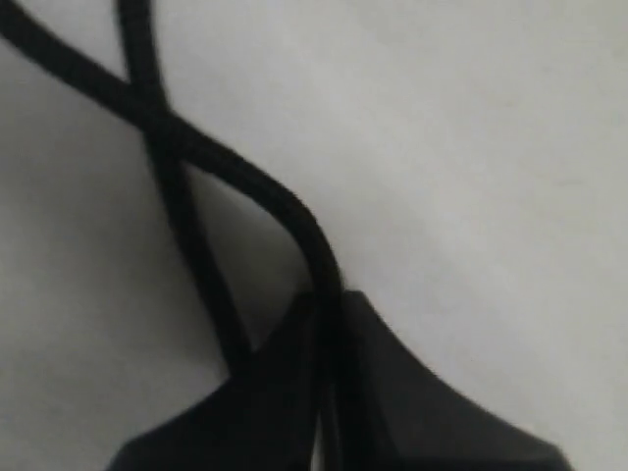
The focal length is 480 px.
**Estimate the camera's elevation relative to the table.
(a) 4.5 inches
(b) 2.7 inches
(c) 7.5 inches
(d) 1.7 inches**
a

